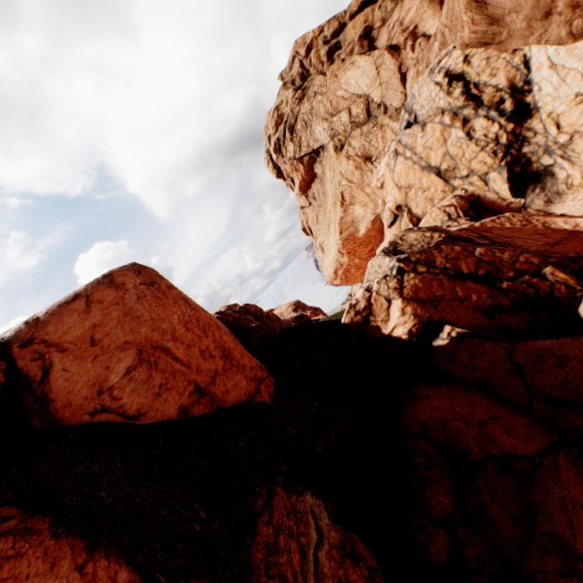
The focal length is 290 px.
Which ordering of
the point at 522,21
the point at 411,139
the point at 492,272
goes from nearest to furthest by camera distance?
1. the point at 492,272
2. the point at 522,21
3. the point at 411,139

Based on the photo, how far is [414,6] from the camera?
990 inches

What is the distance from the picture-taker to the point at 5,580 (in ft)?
12.8

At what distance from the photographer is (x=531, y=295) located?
8344 mm

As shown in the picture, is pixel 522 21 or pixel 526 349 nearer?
pixel 526 349

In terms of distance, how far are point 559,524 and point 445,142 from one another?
54.8ft

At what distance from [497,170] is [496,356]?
11.1 m

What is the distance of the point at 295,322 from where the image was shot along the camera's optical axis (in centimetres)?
1278

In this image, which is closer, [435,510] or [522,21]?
[435,510]

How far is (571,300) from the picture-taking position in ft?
26.5

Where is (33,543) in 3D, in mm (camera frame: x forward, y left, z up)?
(4215, 3734, -3642)

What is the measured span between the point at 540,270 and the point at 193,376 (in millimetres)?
10009

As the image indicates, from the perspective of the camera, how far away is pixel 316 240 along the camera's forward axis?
36.2 meters

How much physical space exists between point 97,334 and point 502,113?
60.5 ft

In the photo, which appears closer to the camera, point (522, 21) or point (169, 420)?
point (169, 420)

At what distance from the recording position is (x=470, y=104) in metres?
14.6

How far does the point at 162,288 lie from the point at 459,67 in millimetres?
18266

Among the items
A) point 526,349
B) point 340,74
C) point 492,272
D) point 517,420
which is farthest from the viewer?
point 340,74

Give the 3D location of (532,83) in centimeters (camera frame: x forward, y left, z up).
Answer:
(1317, -1089, 941)

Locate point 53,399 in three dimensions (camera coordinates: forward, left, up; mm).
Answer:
(5844, 4775, -2164)

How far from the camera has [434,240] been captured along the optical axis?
33.9 feet

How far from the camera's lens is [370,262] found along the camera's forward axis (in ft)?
37.2

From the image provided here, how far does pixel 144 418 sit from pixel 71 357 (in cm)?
202
